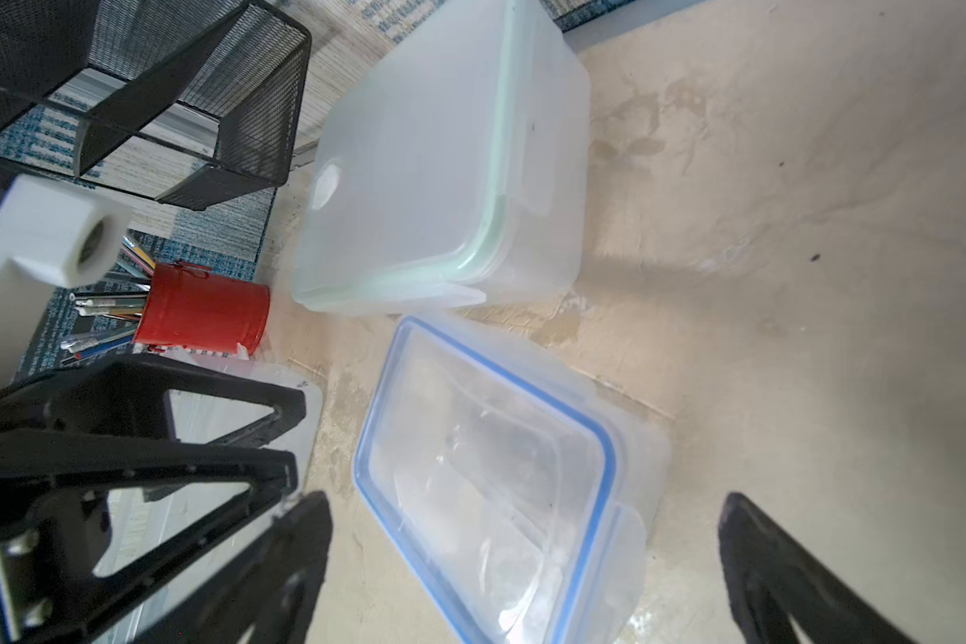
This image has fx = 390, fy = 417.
<question>Where does the lid at (495, 529) sit laterally compared with the fingertips? No need to be exact. Answer in a sentence.</question>
<answer>Relative to the jaws, the side-to-side position of the lid at (495, 529) is 0.01 meters left.</answer>
